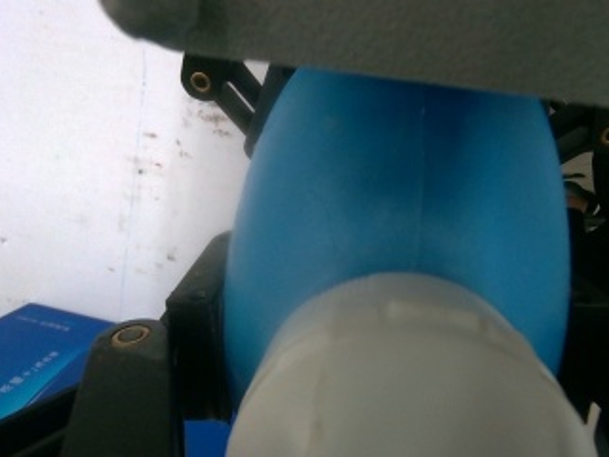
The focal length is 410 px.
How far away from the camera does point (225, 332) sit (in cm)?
9.1

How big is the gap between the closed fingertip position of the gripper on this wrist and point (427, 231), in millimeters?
40

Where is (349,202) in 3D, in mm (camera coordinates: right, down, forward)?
(8, -5, 77)

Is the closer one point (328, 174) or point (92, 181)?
point (328, 174)

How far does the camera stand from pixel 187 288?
0.094 m

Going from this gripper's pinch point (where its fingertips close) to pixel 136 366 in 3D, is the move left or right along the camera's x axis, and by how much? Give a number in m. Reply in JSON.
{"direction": "left", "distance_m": 0.045}

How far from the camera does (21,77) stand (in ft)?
1.124

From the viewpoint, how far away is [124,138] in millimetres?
344

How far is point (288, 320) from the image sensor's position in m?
0.075

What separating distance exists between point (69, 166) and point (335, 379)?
1.211 ft

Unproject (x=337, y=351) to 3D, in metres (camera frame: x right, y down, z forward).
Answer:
(0.005, 0.018, 0.059)

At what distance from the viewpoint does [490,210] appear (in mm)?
74

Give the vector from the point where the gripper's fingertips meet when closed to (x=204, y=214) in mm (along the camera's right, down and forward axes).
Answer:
(-99, -19, 238)

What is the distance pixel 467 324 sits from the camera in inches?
2.42

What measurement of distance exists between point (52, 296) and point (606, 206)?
0.651m

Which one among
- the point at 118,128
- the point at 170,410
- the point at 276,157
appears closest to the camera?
the point at 170,410

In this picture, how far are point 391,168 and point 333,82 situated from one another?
0.82 inches

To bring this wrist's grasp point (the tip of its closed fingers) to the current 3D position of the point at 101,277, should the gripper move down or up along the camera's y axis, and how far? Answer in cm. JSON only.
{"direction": "down", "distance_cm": 3.6}

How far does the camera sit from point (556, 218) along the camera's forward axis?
81 mm

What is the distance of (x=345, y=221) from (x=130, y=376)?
46 millimetres

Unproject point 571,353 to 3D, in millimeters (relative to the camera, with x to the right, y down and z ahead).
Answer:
(57, 27, 85)

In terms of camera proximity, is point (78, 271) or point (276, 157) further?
point (78, 271)

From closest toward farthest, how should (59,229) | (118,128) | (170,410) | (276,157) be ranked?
(170,410) < (276,157) < (118,128) < (59,229)

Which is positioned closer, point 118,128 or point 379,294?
point 379,294

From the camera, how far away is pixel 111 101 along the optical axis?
13.29 inches

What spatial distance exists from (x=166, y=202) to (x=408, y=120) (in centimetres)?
30.8
